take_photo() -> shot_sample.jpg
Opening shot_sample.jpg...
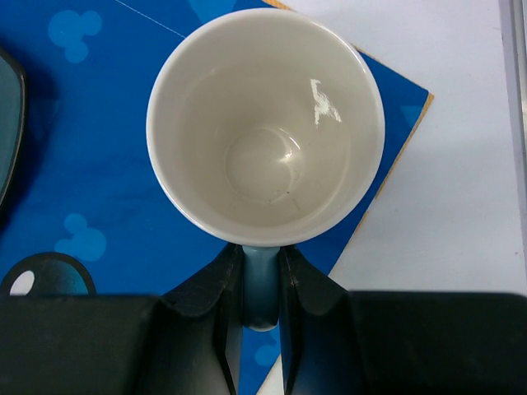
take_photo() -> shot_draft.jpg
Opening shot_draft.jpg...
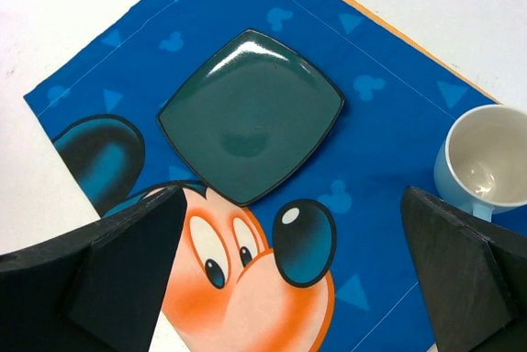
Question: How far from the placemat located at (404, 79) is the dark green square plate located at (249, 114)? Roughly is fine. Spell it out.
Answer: one hundred eighty-four millimetres

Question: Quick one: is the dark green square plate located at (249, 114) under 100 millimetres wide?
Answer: no

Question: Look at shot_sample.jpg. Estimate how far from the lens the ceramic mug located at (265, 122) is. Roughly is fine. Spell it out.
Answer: one hundred fifty-seven millimetres

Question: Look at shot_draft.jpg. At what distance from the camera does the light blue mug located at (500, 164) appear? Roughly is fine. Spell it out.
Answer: three hundred forty-two millimetres

